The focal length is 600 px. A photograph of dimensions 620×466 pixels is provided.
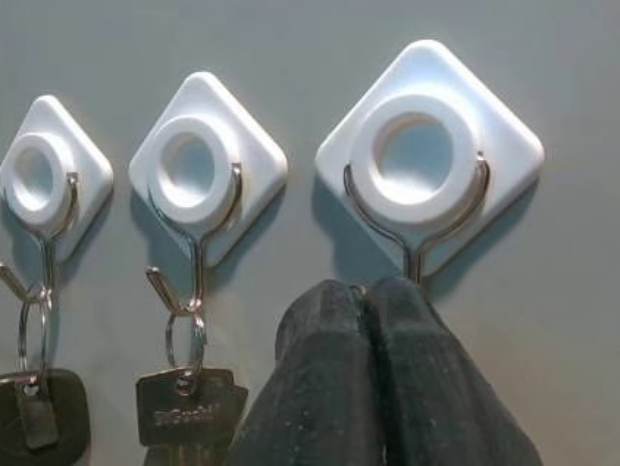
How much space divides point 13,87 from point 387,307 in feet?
0.525

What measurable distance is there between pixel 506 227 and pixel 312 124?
2.00 inches

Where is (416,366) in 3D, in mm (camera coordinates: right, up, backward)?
(13, -16, -69)

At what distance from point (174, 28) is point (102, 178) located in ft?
0.155

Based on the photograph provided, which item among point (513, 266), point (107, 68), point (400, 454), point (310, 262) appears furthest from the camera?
point (107, 68)

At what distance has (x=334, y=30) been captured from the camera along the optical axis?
0.453ft

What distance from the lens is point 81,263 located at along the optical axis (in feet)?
0.598

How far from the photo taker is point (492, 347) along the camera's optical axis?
123mm

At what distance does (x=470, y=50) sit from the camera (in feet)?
0.407

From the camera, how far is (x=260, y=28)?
5.82 inches

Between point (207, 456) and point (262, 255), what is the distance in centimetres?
5.3

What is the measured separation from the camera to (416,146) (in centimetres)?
12.7

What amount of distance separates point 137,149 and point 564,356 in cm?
12.3

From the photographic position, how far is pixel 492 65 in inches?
4.80

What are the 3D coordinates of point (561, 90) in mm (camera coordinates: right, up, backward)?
(49, 27, -115)

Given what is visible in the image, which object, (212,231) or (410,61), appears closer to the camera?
(410,61)

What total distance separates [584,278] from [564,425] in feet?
0.100

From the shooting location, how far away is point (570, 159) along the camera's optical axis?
0.378 feet

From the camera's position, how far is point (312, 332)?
0.076 meters

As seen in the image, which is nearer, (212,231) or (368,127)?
(368,127)

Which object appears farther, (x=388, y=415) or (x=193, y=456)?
(x=193, y=456)

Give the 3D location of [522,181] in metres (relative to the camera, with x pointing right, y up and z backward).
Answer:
(0.042, 0.010, -0.118)

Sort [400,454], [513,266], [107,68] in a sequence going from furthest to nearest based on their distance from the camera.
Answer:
[107,68] > [513,266] > [400,454]
